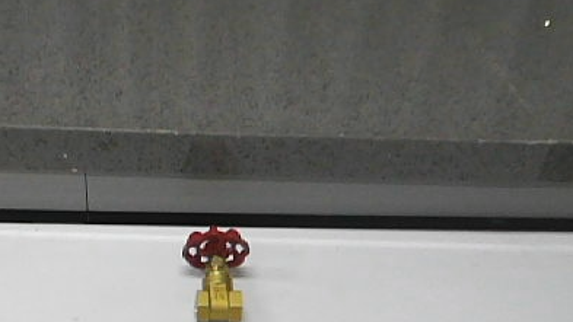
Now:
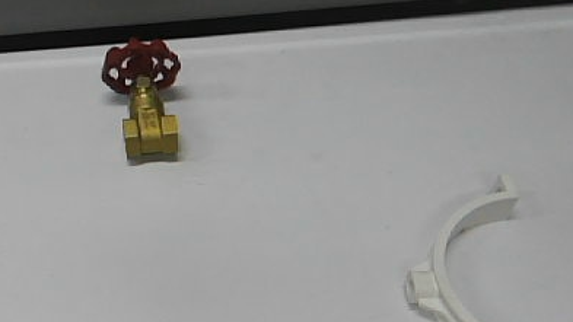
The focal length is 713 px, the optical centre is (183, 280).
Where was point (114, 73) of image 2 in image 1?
[192, 251]
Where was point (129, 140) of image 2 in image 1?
[200, 308]
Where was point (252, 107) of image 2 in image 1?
[308, 291]
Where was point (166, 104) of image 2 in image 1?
[235, 280]
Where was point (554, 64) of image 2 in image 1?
out of view
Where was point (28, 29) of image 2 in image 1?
[125, 208]
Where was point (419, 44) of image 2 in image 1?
[457, 253]
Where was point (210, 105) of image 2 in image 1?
[271, 286]
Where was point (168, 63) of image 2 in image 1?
[239, 248]
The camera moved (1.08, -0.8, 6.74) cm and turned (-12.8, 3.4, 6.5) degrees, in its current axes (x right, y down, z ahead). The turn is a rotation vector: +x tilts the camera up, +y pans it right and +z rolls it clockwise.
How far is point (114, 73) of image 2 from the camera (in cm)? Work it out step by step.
Match in image 1: (192, 251)
Lens distortion: small
With the camera's turn undone = (192, 251) rotated by (12.8, -3.4, -6.5) degrees = (136, 89)
Shift in x = 136 - 114 = 22 px
Pixels from centre = 136 - 183 = -47 px
Depth = (focal length × move right - pixels from centre × move ahead) / shift = (713 × 1.08 - (-47) × 6.74) / 22 = (770.04 - (-316.78)) / 22 = 1086.82 / 22 = 49.4 cm
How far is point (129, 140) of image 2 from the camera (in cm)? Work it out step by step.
Match in image 1: (200, 308)
Lens distortion: small
With the camera's turn undone = (200, 308) rotated by (12.8, -3.4, -6.5) degrees = (151, 148)
Shift in x = 151 - 129 = 22 px
Pixels from centre = 151 - 183 = -32 px
Depth = (focal length × move right - pixels from centre × move ahead) / shift = (713 × 1.08 - (-32) × 6.74) / 22 = (770.04 - (-215.68)) / 22 = 985.72 / 22 = 44.8 cm
